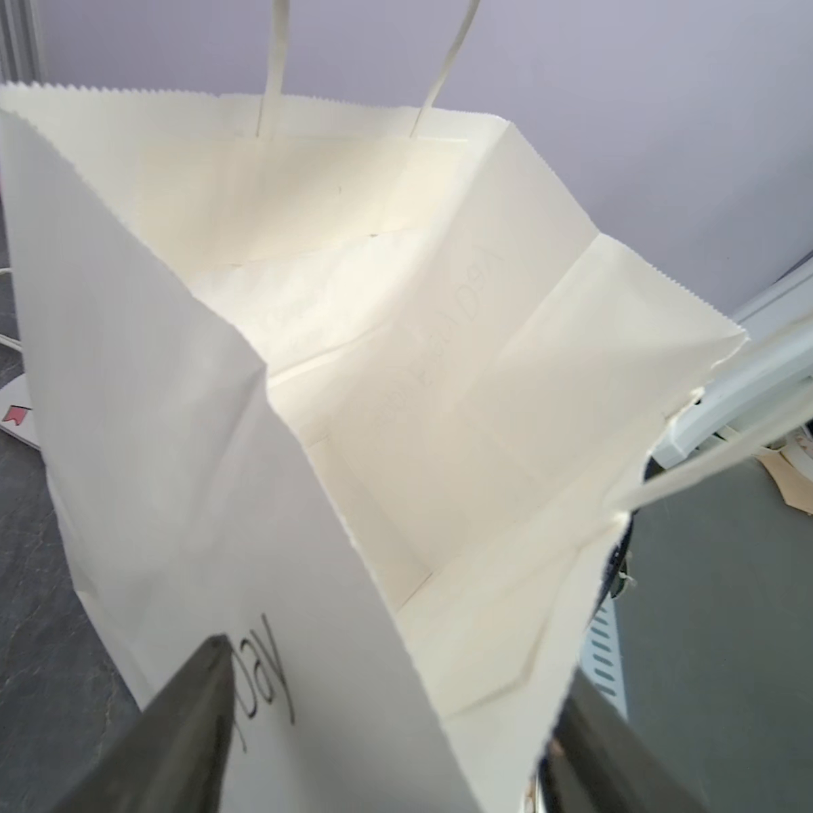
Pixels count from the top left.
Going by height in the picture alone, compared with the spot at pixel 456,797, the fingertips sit higher.
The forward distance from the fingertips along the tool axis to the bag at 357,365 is 22.6cm.
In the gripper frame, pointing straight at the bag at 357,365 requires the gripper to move down.
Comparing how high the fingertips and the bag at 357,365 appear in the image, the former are lower.
